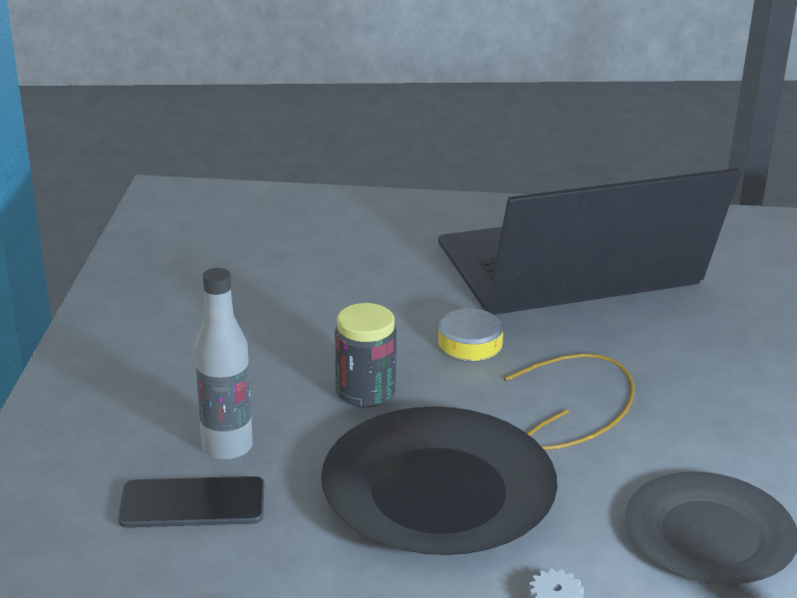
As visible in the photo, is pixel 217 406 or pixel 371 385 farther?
pixel 371 385

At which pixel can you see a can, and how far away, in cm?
(470,335), 174.0 cm

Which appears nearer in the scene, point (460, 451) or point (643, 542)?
point (643, 542)

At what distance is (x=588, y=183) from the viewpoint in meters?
4.244

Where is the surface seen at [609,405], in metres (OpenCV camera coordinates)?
(0.262, 0.132, 1.672)

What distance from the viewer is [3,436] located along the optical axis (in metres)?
1.599

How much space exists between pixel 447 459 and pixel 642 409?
269mm

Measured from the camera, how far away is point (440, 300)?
1.882m

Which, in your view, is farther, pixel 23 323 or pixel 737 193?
pixel 737 193

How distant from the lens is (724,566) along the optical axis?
1.414 m

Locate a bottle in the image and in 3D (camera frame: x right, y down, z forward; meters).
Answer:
[222,373], at (-0.197, 0.083, 1.506)

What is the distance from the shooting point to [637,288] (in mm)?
1898

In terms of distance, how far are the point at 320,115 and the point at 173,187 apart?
100.39 inches

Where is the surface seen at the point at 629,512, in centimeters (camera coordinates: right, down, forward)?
(25.3, 23.4, 147.4)

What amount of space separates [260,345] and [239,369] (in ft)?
0.864

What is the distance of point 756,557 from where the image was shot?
4.676 ft

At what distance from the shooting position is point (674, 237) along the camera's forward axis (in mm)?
1843

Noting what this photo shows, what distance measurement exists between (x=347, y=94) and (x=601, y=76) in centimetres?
94.8

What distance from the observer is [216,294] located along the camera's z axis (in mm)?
1470
